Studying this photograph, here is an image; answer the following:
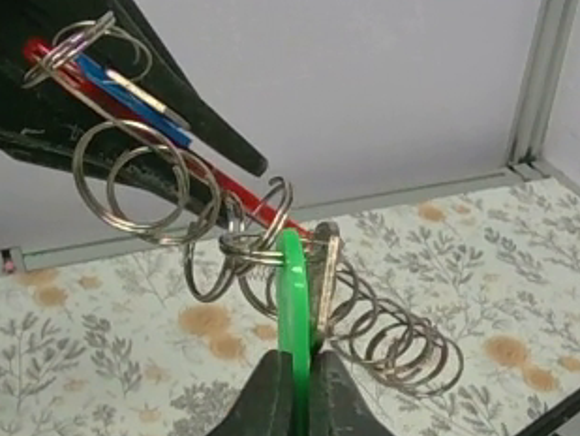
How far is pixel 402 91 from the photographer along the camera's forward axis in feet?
3.098

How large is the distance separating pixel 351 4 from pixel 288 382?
2.561ft

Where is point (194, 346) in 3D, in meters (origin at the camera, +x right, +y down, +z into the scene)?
(-0.080, 0.108, 0.678)

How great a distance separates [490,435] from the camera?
611 millimetres

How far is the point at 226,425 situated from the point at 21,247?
799mm

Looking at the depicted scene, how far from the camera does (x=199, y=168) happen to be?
0.224 m

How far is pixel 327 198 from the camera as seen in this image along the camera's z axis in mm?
980

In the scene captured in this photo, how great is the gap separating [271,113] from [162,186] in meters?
0.679

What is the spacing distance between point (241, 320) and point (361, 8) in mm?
367

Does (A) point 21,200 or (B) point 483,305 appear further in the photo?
(A) point 21,200

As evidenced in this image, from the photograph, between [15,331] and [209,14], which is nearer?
[15,331]

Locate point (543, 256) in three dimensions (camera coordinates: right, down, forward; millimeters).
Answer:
(259, 40, 823)

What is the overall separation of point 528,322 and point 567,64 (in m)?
0.382

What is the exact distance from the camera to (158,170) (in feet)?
0.722

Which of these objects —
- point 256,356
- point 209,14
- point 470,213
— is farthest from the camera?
point 470,213

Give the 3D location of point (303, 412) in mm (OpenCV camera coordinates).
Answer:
(2, 29, 118)

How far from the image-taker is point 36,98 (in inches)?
8.00

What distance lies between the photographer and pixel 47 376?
0.637 m

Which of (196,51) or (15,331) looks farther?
(196,51)

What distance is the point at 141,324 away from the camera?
0.700 meters

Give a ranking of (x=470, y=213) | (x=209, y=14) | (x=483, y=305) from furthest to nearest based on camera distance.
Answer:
(x=470, y=213) > (x=209, y=14) > (x=483, y=305)

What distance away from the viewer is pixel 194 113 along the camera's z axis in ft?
0.726

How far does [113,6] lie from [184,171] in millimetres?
45
